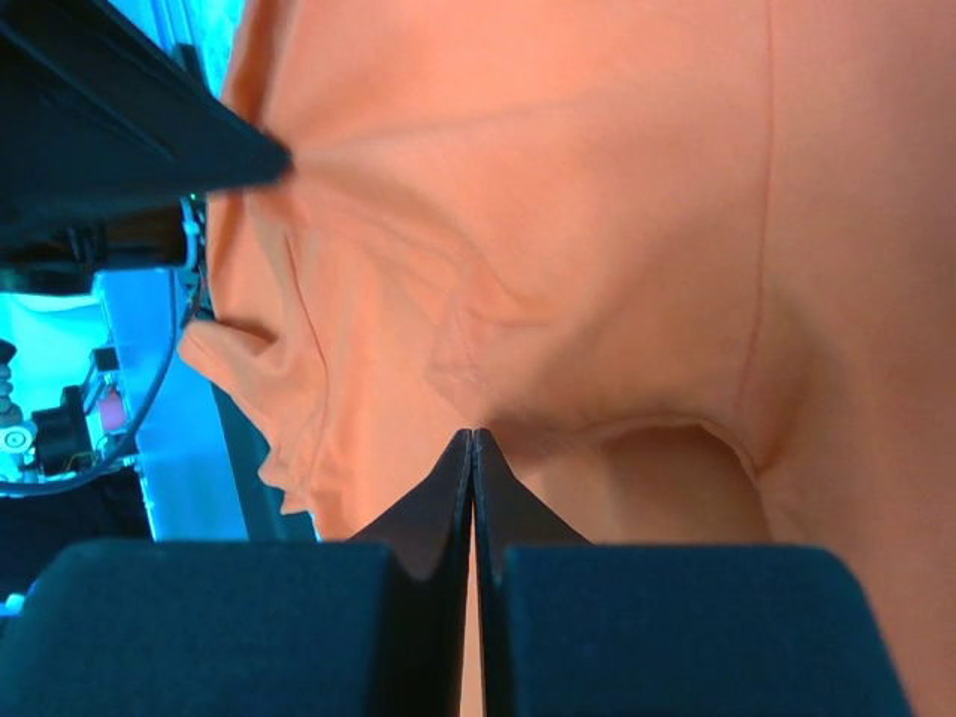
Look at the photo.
**Question:** Am I, at my fingertips, closer than 10 cm to the orange cloth at column 638, row 238? Write 1 for yes and 0 for no.
**Answer:** 1

